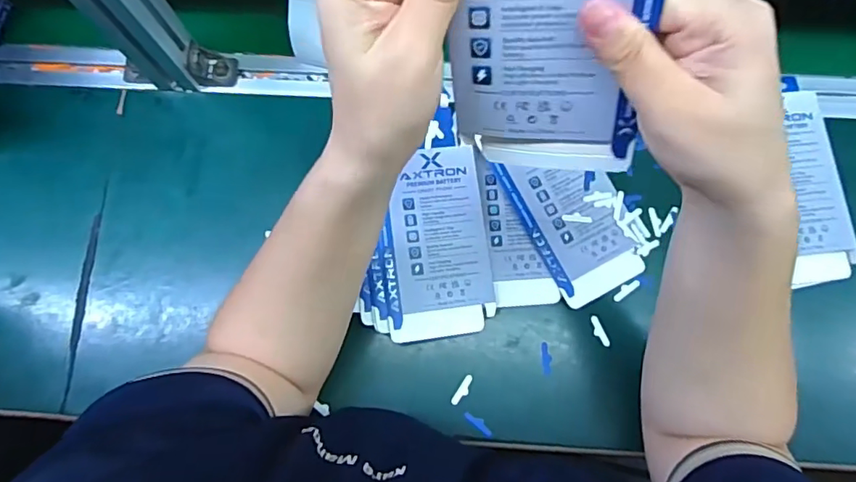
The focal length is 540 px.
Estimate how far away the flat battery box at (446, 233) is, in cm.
44.6
